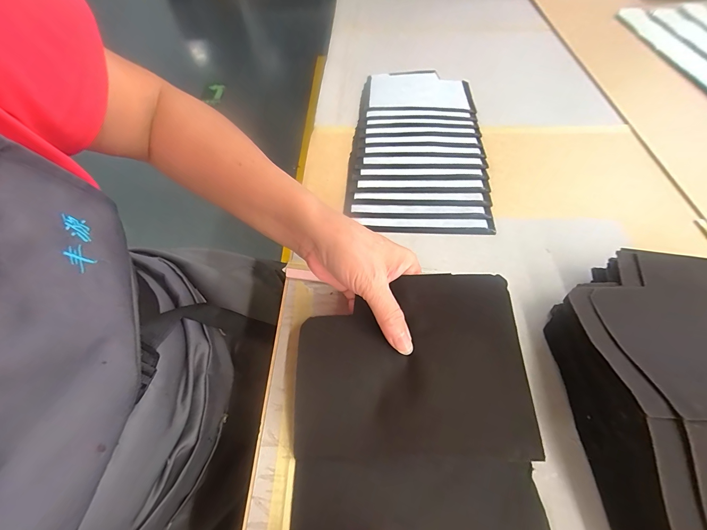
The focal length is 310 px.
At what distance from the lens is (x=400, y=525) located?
0.688ft

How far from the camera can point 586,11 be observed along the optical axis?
0.63m

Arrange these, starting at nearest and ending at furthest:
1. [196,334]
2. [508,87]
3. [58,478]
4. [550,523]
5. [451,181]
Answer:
[58,478] → [550,523] → [196,334] → [451,181] → [508,87]

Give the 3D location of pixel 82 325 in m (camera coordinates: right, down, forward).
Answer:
(-0.158, 0.035, 0.181)

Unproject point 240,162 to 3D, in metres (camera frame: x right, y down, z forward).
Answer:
(-0.100, -0.091, 0.274)

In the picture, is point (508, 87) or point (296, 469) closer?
point (296, 469)

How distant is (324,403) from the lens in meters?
0.24

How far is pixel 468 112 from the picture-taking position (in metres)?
0.46

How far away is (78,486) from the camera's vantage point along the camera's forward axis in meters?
0.18

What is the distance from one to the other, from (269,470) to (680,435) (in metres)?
0.26

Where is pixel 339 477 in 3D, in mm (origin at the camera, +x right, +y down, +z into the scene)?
(-10, 154, 226)

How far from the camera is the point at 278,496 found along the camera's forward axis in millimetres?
222

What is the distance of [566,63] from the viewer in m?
0.52

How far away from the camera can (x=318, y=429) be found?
0.24 meters

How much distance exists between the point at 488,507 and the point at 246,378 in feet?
0.92

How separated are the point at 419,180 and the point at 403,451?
11.70 inches

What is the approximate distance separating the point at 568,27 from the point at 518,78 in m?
0.20

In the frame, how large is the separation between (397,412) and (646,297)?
0.731 ft

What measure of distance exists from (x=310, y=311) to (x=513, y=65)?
2.228 ft

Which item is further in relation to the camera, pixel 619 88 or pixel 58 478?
pixel 619 88

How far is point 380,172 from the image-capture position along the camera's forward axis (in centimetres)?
40.0

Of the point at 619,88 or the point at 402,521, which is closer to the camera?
the point at 402,521

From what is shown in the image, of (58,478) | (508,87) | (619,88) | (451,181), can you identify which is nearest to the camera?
(58,478)
